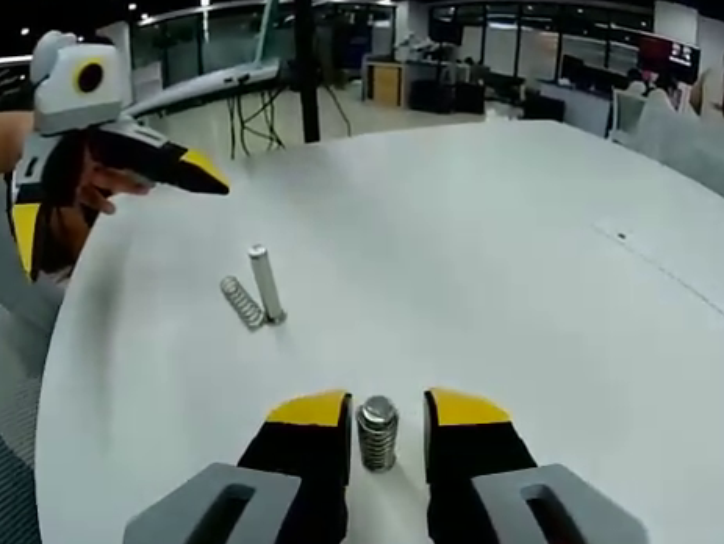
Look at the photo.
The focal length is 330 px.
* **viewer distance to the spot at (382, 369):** 8 in
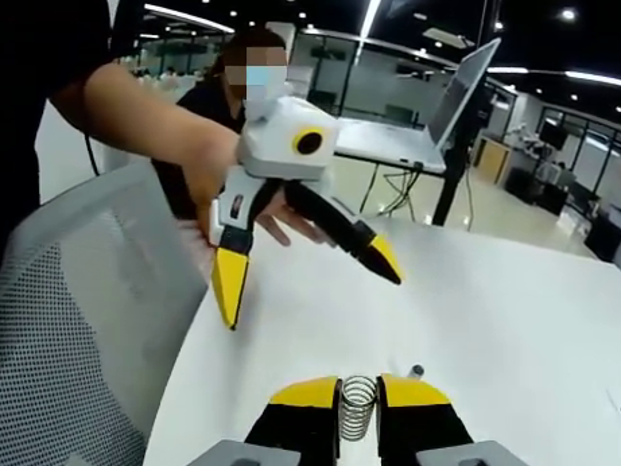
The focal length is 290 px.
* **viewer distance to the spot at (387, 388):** 4 in
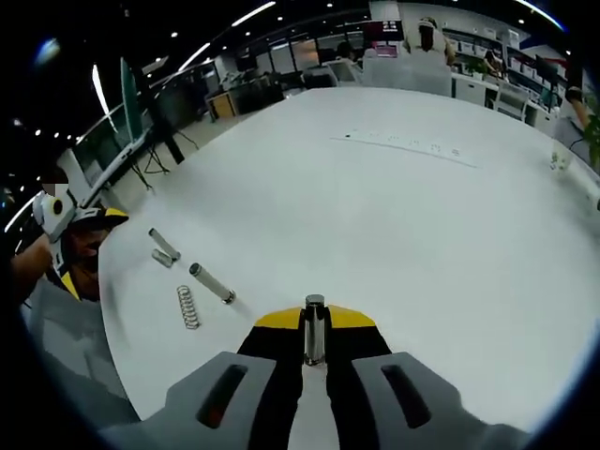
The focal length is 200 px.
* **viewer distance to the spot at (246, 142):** 19 in
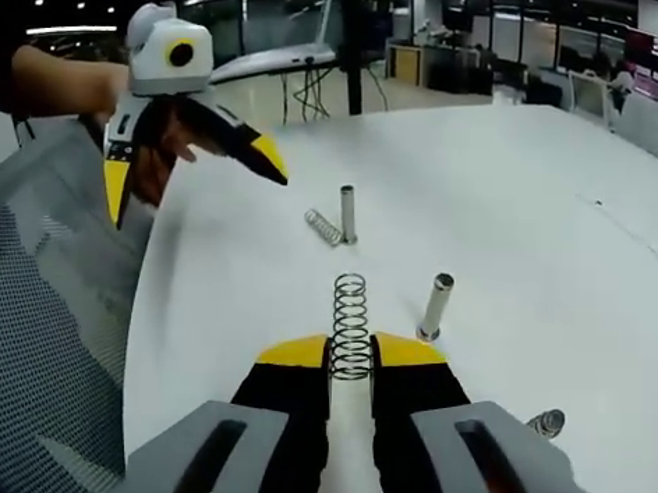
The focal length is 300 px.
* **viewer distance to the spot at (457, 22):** 142 in
